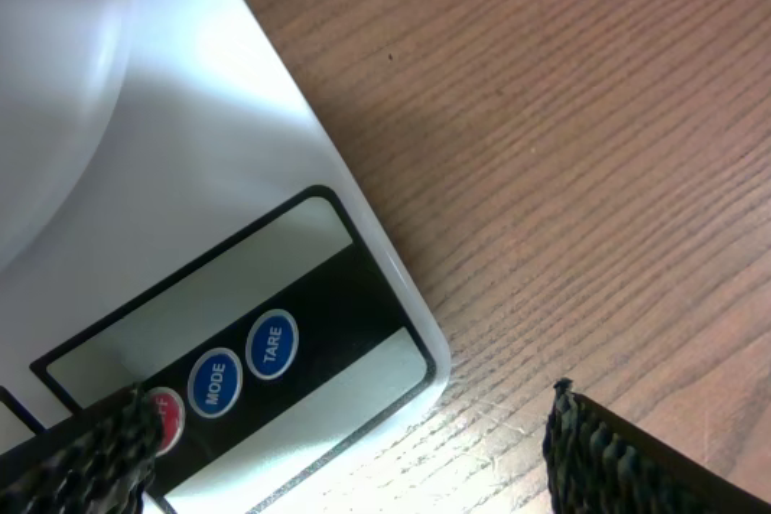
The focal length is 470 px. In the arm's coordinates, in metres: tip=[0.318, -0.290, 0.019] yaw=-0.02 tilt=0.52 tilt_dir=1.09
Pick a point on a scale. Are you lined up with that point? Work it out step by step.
Scale: at (171, 260)
Spot straight below the gripper: (338, 402)
Error right in the image ≈ -0.036 m
Error up in the image ≈ 0.032 m
Image right, in the arm's axes = (cos(yaw), sin(yaw)) = (cos(-0.02), sin(-0.02)) = (1.000, -0.020)
Image up, in the arm's axes = (-sin(yaw), cos(yaw)) = (0.020, 1.000)
Move = error right × image right + error up × image up = -0.036 × (1.000, -0.020) + 0.032 × (0.020, 1.000) = (-0.035, 0.033) m
Goal = tip + move = (0.318, -0.290) + (-0.035, 0.033) = (0.283, -0.257) m
Length of the move = √((-0.035)² + 0.033²) = 0.048 m
Lined up (within 0.02 m)? 0.048 ≥ 0.02, so no
